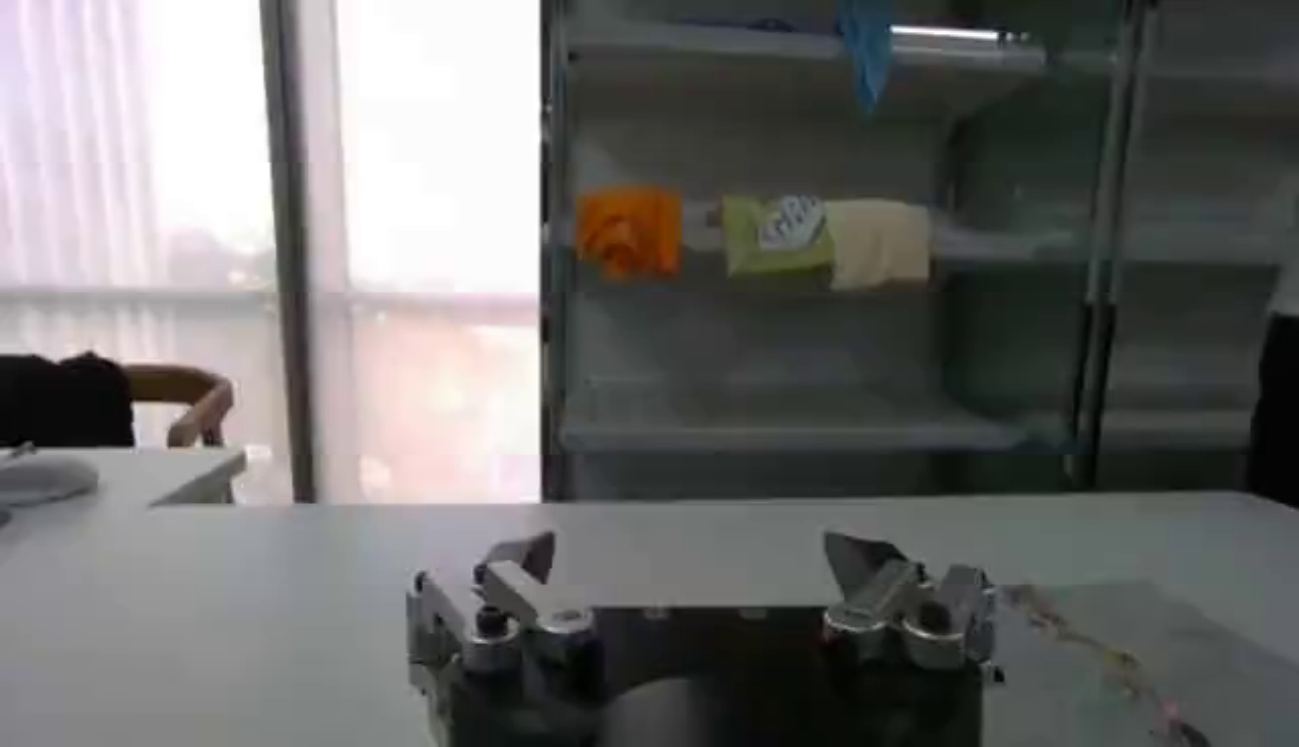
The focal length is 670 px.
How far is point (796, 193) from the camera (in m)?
1.593
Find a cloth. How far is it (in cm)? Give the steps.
Pixel: (630, 218)
Opposite edges: (579, 234), (680, 234)
Size in pixels = 680 - 579 = 101 px
Real size ≈ 17.7 cm
Distance = focal length × real size / size in pixels = 670 × 17.7 / 101 = 117.4 cm
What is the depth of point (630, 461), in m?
1.595
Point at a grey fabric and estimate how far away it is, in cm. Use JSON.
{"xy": [1062, 703], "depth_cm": 38.2}
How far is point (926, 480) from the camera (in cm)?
165.9
